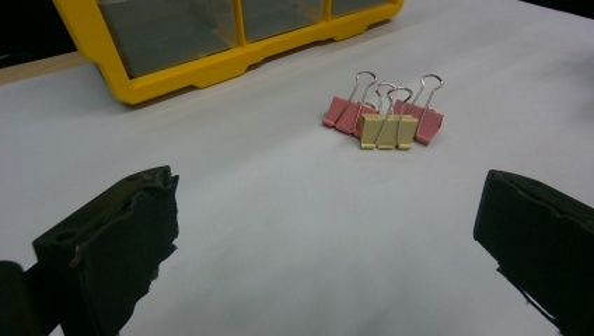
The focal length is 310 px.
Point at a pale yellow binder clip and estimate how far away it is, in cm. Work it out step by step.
Position in the image: (388, 129)
Opposite edges: (362, 116), (409, 116)
Apparent size = 409 − 362 = 47 px
Real size ≈ 3.9 cm
Distance = focal length × real size / apparent size = 310 × 3.9 / 47 = 25.7 cm
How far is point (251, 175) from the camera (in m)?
0.231
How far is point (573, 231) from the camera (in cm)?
6.3
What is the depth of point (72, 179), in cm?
22.5
